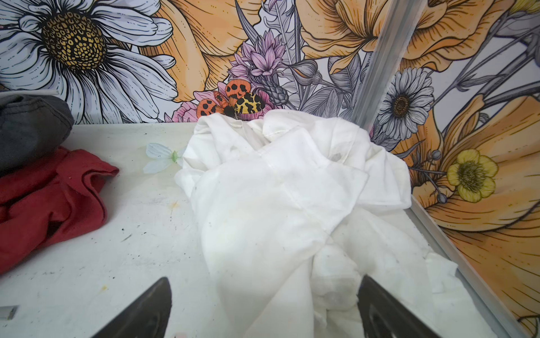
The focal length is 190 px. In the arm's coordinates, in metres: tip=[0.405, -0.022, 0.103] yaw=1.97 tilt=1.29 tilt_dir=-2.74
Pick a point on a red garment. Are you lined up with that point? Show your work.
Red garment: pixel (51, 203)
Going straight down, the gripper lands at: (262, 301)
Error right in the picture ≈ -0.228 m
Error up in the picture ≈ 0.100 m
Picture right, in the arm's axes = (cos(yaw), sin(yaw)) = (cos(1.97), sin(1.97)) = (-0.389, 0.921)
Picture up, in the arm's axes = (-sin(yaw), cos(yaw)) = (-0.921, -0.389)
Move = error right * picture right + error up * picture up = -0.228 * (-0.389, 0.921) + 0.100 * (-0.921, -0.389) = (-0.003, -0.249) m
Goal = tip + move = (0.405, -0.022) + (-0.003, -0.249) = (0.402, -0.271) m
Distance to move = sqrt((-0.003)^2 + (-0.249)^2) = 0.249 m
Lined up (within 0.02 m)? 0.249 >= 0.02, so no
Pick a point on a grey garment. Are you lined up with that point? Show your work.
Grey garment: pixel (40, 116)
Going straight down, the gripper lands at: (262, 301)
Error right in the picture ≈ -0.256 m
Error up in the picture ≈ 0.172 m
Picture right, in the arm's axes = (cos(yaw), sin(yaw)) = (cos(1.97), sin(1.97)) = (-0.389, 0.921)
Picture up, in the arm's axes = (-sin(yaw), cos(yaw)) = (-0.921, -0.389)
Move = error right * picture right + error up * picture up = -0.256 * (-0.389, 0.921) + 0.172 * (-0.921, -0.389) = (-0.059, -0.303) m
Goal = tip + move = (0.405, -0.022) + (-0.059, -0.303) = (0.346, -0.325) m
Distance to move = sqrt((-0.059)^2 + (-0.303)^2) = 0.309 m
Lined up (within 0.02 m)? 0.309 >= 0.02, so no
